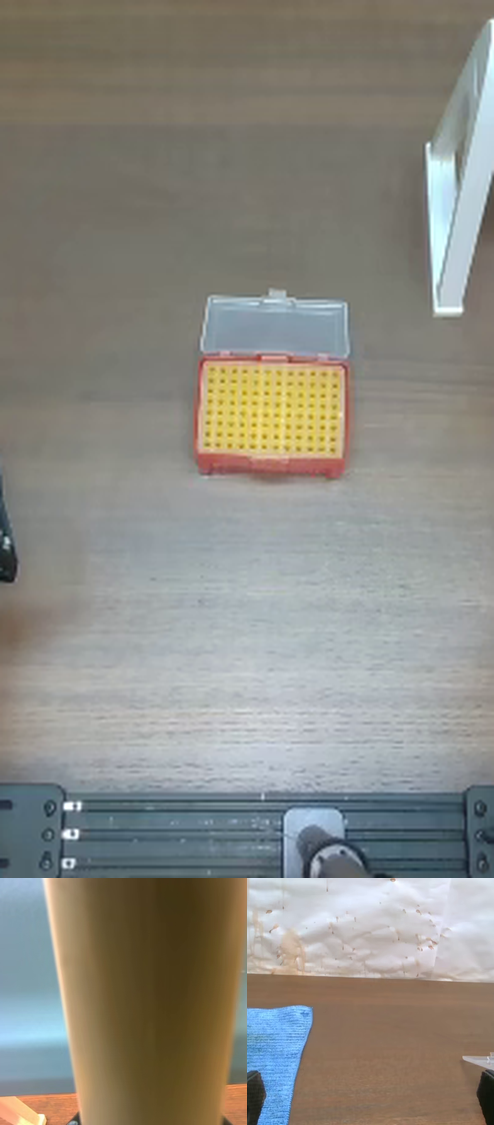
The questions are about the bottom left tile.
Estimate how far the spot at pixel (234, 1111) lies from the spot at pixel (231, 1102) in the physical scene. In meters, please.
0.013
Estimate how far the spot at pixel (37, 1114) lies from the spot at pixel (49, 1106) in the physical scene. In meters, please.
0.022
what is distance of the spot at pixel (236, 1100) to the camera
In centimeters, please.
27.1
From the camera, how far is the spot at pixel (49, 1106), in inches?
11.7
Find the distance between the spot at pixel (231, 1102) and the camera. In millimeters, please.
271
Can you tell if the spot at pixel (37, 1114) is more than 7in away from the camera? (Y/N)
Y
